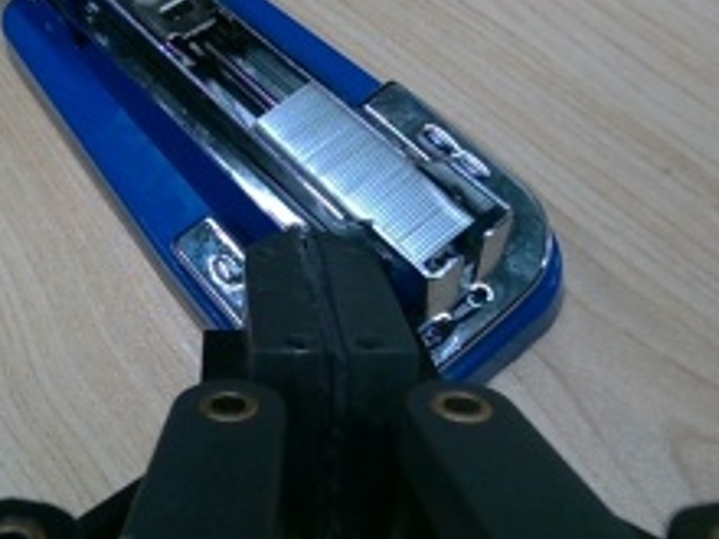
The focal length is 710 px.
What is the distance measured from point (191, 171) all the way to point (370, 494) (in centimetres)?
7.2

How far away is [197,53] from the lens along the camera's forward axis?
122mm

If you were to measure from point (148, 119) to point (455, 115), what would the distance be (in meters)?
0.064

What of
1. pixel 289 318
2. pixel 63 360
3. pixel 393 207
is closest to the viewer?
pixel 289 318

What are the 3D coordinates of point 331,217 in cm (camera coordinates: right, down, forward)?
(-0.4, -0.7, 10.0)

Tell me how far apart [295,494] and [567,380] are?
0.212 feet

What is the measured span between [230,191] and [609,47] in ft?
0.299

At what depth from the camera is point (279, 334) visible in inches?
3.08

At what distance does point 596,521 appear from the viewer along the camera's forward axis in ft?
0.192

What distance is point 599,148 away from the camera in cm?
14.9

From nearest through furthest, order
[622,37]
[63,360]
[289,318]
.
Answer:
[289,318]
[63,360]
[622,37]

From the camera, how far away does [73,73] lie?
0.145 meters

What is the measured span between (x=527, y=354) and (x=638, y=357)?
0.060 ft

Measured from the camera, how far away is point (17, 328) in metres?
0.132

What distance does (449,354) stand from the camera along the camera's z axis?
116 millimetres

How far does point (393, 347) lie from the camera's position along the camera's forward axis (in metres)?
0.077

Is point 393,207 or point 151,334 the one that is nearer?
point 393,207

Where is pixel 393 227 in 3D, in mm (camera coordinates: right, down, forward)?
(5, -6, 105)

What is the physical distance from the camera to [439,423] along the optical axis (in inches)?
2.76

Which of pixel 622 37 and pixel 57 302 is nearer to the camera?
pixel 57 302

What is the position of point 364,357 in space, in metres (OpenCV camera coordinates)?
(0.000, 0.009, 0.076)

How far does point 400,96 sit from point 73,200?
7.1 cm

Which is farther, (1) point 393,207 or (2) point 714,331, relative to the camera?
(2) point 714,331
